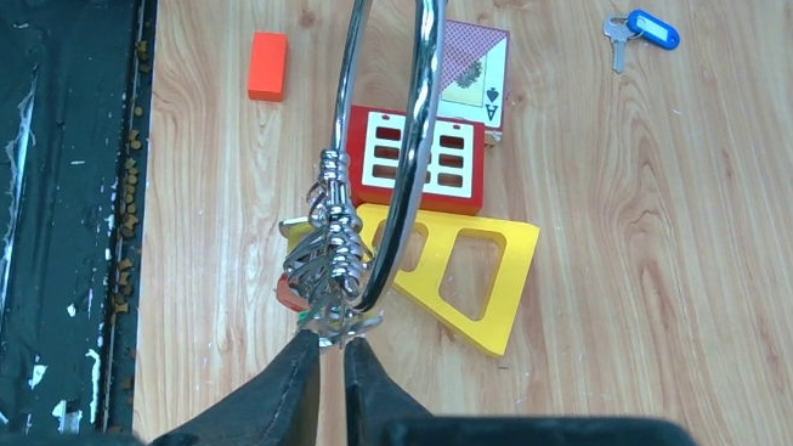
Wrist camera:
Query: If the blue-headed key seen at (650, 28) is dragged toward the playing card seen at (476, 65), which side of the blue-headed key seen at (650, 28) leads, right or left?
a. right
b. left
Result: b
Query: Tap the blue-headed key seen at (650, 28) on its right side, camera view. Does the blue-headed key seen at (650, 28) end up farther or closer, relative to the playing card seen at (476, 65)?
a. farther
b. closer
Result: b
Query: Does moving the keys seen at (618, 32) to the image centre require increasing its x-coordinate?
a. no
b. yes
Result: a
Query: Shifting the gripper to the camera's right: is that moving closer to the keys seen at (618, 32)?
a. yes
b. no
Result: a
